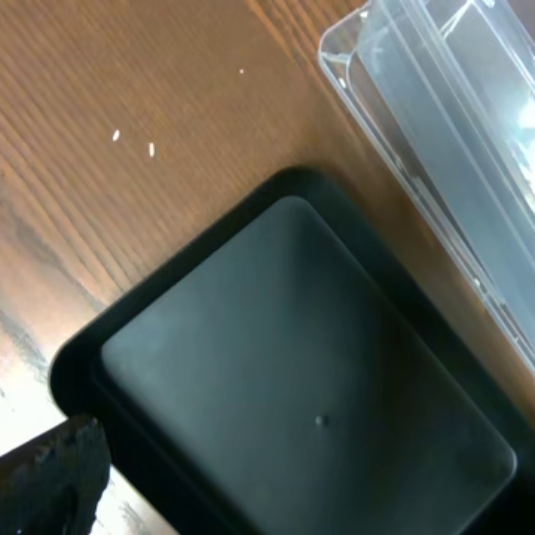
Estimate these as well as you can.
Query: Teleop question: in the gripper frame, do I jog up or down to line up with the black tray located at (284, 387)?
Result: Down.
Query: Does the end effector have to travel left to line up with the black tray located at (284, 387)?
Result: Yes.
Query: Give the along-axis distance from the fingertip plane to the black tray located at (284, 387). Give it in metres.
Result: Approximately 0.167 metres.
